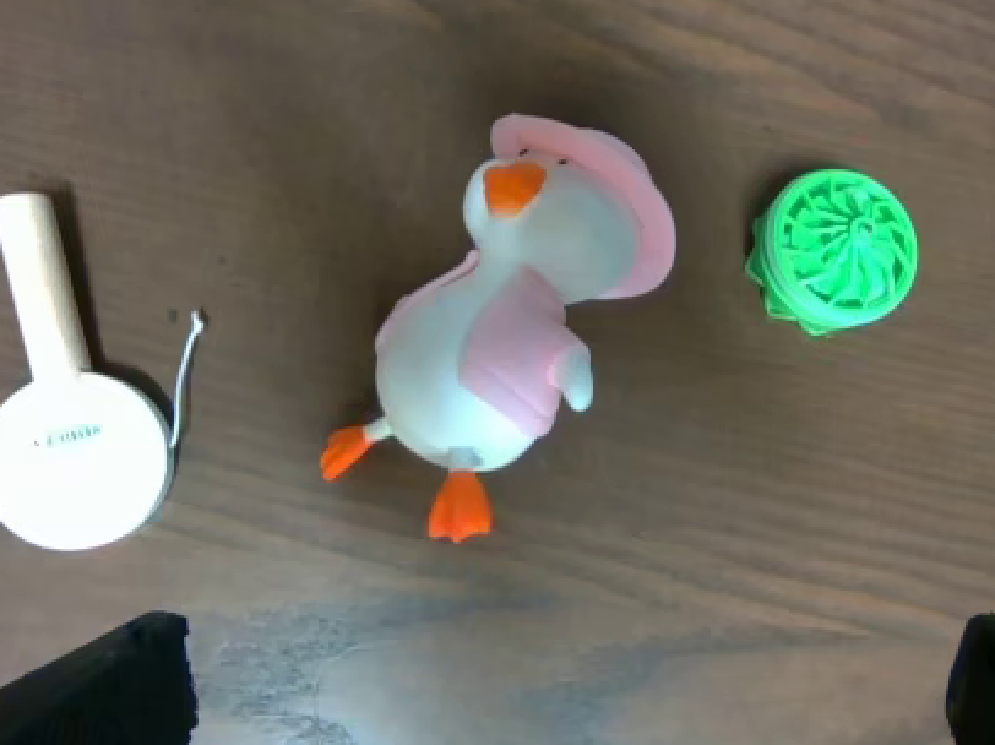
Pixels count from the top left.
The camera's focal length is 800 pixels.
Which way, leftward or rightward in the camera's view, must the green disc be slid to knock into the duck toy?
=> leftward
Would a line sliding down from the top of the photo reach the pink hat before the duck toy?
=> yes
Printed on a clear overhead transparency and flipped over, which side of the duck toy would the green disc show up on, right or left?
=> left
